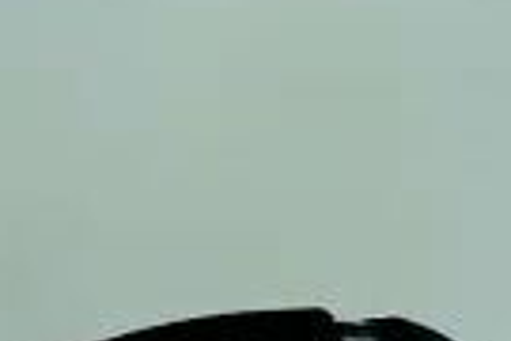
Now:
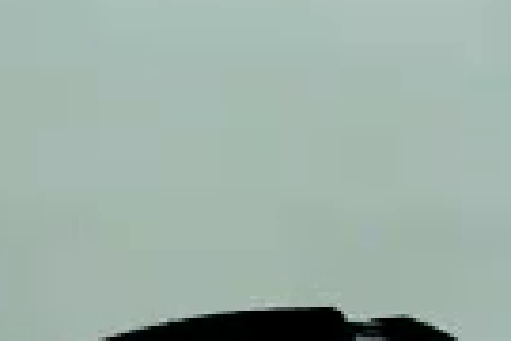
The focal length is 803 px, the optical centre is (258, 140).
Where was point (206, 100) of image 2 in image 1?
[207, 95]
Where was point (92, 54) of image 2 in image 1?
[92, 55]
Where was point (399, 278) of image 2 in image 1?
[404, 270]
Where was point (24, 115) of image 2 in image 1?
[25, 118]
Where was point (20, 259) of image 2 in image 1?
[23, 260]
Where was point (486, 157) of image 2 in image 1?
[493, 139]
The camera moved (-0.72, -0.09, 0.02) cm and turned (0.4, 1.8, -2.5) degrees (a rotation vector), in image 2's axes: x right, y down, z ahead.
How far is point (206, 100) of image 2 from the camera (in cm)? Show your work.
Match in image 1: (207, 95)
Lens distortion: small
Corrected for the turn = (207, 95) rotated by (-0.4, -1.8, 2.5) degrees = (184, 98)
Disparity in x = 184 − 206 = -22 px
Pixels from centre = 184 − 258 = -74 px
Depth = (focal length × move right − pixels from centre × move ahead) / disparity = (803 × (-0.72) − (-74) × 0.02) / (-22) = (-578.16 − (-1.48)) / (-22) = -576.68 / (-22) = 26.2 cm
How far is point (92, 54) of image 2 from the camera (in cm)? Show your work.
Match in image 1: (92, 55)
Lens distortion: small
Corrected for the turn = (92, 55) rotated by (-0.4, -1.8, 2.5) degrees = (69, 52)
Disparity in x = 69 − 92 = -23 px
Pixels from centre = 69 − 258 = -189 px
Depth = (focal length × move right − pixels from centre × move ahead) / disparity = (803 × (-0.72) − (-189) × 0.02) / (-23) = (-578.16 − (-3.78)) / (-23) = -574.38 / (-23) = 25.0 cm
